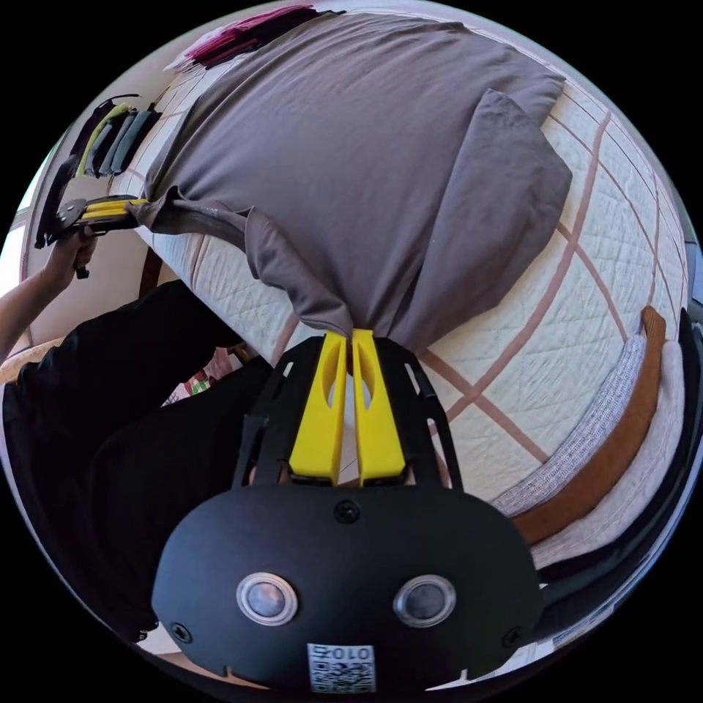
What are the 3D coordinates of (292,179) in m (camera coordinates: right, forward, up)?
(-0.057, 0.151, 0.175)

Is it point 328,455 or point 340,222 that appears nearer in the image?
point 328,455

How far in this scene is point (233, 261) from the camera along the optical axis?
20.4cm

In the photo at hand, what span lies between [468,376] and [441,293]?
0.083 metres

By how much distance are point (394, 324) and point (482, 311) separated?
0.077 meters

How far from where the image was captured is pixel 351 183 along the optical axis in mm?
141

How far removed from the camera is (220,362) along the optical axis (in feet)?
2.098

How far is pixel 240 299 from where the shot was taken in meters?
0.215

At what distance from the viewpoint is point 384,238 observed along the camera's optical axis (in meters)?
0.148

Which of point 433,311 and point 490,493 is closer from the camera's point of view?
point 433,311

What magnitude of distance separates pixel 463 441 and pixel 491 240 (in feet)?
0.616

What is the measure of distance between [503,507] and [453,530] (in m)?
0.269

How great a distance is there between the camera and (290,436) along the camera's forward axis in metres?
0.068

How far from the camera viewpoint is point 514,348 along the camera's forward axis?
152mm

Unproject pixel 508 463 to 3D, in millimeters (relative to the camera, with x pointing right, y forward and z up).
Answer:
(182, 176, -123)

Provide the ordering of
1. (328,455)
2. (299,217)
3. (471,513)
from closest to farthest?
(471,513)
(328,455)
(299,217)

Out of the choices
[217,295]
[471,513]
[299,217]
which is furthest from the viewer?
[217,295]

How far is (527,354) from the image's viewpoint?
14.9 cm

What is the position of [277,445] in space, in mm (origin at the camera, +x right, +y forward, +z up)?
(-25, 65, -31)

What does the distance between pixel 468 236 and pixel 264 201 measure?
0.192 metres

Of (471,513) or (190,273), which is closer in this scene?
(471,513)

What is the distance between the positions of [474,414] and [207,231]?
365 mm

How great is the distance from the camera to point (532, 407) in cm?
15.7
